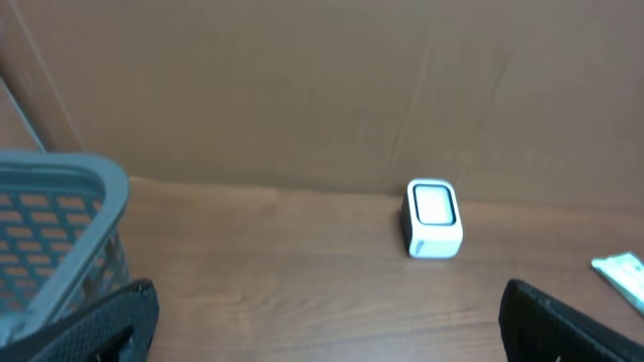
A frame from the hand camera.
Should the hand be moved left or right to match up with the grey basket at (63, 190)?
left
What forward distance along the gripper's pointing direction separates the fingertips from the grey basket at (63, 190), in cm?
I'd say 21 centimeters.
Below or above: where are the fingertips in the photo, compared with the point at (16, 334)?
In the photo, the fingertips are above the point at (16, 334).
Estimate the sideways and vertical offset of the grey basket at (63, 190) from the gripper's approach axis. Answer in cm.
It's 25 centimeters left and 7 centimeters down.
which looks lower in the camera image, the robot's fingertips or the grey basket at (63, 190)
The robot's fingertips are lower in the camera image.
